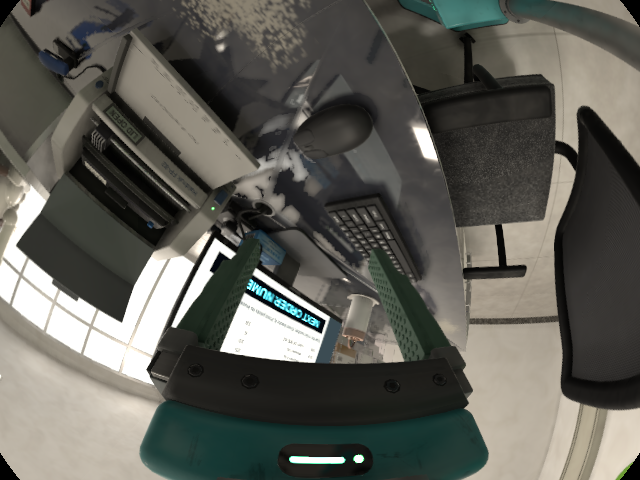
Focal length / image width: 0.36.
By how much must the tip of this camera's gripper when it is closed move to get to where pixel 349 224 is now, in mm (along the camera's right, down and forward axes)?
(56, -38, 244)

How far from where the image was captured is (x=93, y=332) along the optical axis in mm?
2639

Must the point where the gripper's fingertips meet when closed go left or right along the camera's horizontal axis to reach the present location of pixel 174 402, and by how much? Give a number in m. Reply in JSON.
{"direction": "left", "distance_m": 0.031}

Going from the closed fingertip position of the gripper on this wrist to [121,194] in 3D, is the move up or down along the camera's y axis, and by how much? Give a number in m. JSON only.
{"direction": "up", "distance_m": 0.102}

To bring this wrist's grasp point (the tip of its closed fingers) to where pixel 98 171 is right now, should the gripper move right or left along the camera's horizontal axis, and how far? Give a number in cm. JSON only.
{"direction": "left", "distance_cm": 42.5}

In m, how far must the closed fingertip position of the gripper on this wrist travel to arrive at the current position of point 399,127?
0.191

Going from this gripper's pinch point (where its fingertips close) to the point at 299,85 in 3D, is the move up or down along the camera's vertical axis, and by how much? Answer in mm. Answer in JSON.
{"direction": "up", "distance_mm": 195}

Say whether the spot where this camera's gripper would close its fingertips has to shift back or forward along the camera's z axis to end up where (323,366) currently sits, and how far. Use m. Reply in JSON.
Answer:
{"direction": "back", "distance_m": 0.111}

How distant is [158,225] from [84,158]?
225 millimetres

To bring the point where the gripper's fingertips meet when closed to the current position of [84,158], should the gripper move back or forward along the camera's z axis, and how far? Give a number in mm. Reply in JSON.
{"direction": "forward", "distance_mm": 92}

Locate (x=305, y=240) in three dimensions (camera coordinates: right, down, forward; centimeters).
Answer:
(-3.4, 0.1, 54.3)

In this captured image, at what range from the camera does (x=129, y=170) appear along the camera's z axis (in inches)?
15.86

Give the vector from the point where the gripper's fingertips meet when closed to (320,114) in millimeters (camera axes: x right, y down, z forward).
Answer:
(4, -157, 76)

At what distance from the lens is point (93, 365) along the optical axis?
8.074ft

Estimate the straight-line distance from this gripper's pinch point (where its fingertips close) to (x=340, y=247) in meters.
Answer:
0.377

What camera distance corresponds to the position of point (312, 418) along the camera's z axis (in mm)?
41

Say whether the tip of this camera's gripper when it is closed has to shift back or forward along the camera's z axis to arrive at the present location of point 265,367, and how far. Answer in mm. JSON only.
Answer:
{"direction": "back", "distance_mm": 114}

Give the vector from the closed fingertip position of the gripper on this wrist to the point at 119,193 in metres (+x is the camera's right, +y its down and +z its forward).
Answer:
(-0.403, -0.105, 0.171)

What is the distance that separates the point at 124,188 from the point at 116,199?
0.035 metres
